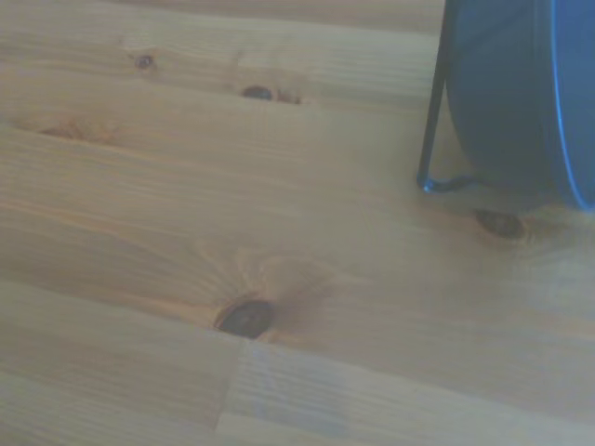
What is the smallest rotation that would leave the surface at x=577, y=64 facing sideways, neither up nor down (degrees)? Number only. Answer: 64
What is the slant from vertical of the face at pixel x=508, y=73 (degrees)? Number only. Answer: 32
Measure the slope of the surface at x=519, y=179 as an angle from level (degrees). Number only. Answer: 86
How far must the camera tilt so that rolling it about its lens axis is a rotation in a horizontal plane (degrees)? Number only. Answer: 23
